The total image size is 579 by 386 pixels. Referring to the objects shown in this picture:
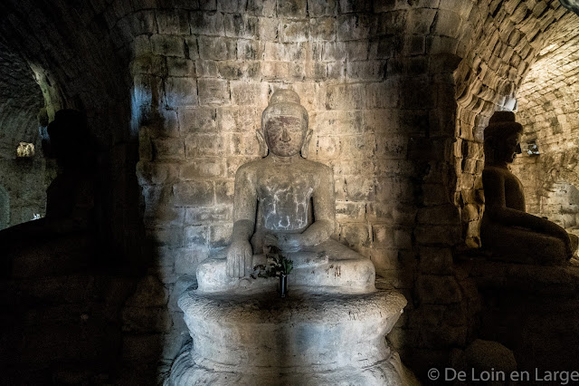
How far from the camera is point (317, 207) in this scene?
339 centimetres

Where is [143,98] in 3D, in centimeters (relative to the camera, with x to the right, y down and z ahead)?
(-147, -95, 342)

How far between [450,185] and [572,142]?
6282 millimetres

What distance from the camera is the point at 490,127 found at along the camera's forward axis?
16.7 feet

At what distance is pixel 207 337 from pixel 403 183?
2415 millimetres

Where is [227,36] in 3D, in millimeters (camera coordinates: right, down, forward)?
(-642, -1616, 3520)

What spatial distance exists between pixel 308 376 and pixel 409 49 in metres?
3.15

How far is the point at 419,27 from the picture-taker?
11.1ft

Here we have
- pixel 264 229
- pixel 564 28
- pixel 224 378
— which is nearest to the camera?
pixel 224 378

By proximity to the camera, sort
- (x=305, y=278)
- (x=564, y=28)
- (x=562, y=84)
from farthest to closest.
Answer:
(x=562, y=84)
(x=564, y=28)
(x=305, y=278)

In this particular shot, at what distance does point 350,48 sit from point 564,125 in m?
6.89

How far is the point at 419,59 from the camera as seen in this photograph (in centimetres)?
347

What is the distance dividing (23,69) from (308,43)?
843 centimetres

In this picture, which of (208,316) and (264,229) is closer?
(208,316)

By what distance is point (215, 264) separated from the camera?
8.96ft

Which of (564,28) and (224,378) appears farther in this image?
(564,28)

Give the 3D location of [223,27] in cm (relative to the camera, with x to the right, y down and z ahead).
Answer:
(-68, -169, 348)

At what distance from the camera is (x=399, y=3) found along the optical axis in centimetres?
336

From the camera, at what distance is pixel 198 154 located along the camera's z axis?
3635 mm

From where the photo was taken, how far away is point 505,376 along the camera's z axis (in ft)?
9.34

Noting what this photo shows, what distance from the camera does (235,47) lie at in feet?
11.7

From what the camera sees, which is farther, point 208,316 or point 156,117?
point 156,117

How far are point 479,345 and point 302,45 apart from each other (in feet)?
11.0
